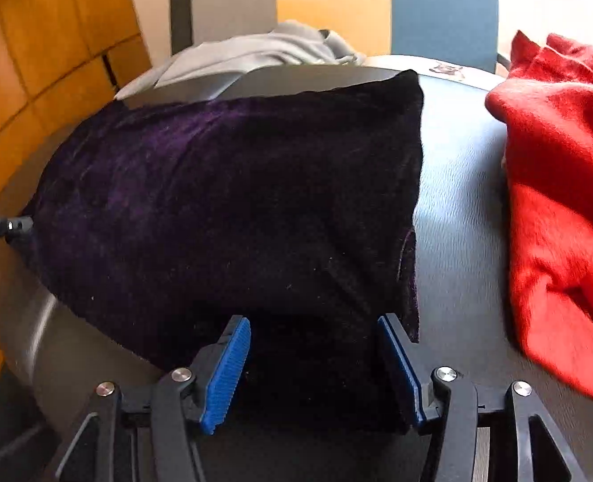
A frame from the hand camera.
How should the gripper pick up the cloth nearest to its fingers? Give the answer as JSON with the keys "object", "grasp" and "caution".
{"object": "dark velvety cloth", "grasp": "pinch a free edge or a raised fold between the two fingertips and lift slowly", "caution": "avoid pressing hard into the padded surface beneath or catching the other cloths"}
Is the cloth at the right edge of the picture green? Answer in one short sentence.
No, the cloth at the right edge is red.
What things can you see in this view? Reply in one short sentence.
A dark purple velvety cloth, a red cloth and a grey cloth lie on a dark padded surface, with blue-tipped gripper fingers in front.
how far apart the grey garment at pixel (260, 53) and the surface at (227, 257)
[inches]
I get 29.5 in.
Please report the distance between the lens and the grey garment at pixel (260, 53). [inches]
25.8 in.
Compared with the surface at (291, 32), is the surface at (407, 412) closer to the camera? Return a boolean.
true
